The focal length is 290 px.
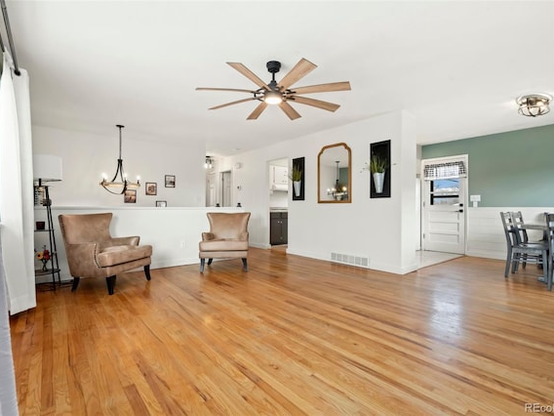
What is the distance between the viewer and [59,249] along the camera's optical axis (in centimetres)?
415

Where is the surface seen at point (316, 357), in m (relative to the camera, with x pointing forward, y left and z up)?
(2.02, -0.28, -1.04)

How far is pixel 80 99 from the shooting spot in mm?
4015

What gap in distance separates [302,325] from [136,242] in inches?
115

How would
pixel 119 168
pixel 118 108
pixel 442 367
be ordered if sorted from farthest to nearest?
1. pixel 119 168
2. pixel 118 108
3. pixel 442 367

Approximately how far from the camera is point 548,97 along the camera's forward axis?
3907 millimetres

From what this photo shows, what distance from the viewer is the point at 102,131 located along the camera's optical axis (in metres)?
5.71

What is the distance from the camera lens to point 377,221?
486 centimetres

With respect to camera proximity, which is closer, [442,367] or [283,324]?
[442,367]

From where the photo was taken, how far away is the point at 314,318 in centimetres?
272

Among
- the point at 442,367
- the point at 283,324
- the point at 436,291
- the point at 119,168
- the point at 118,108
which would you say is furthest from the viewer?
the point at 119,168

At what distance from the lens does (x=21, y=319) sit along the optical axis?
2.69m

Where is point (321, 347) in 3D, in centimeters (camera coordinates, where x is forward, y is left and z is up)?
(217, -33, -104)

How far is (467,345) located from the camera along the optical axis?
2218 mm

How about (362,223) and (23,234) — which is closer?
(23,234)

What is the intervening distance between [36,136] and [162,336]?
5.28 m

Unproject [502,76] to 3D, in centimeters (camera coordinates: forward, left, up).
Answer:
(333, -259, 150)

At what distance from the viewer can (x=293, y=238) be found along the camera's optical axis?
6.40 meters

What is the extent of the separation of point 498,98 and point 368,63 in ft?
7.58

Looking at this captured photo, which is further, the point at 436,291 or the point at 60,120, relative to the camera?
the point at 60,120

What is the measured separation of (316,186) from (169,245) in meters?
3.03

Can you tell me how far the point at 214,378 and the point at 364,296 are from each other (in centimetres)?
214

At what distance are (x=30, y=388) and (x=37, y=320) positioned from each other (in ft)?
4.16
